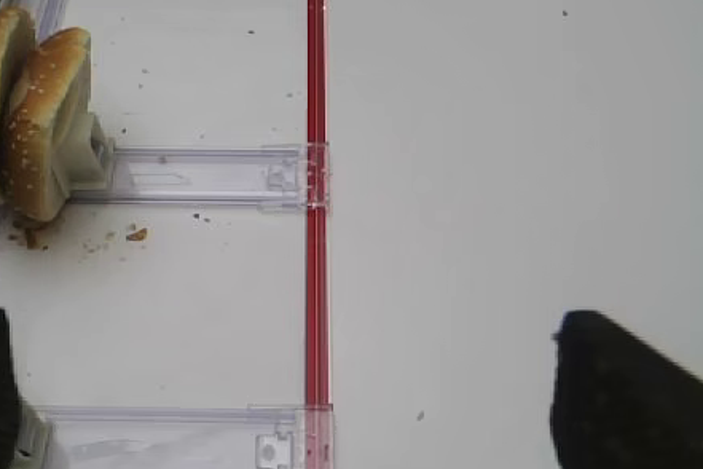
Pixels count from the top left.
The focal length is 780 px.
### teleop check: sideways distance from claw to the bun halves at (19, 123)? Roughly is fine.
Left: 110 millimeters

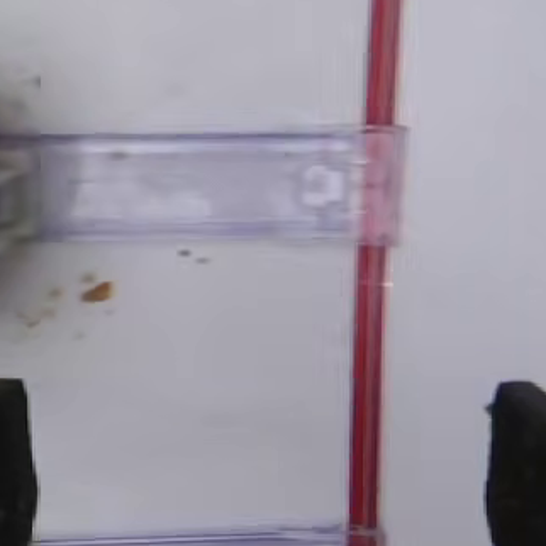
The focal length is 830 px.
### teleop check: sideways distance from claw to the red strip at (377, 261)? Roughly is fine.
Right: 38 millimeters

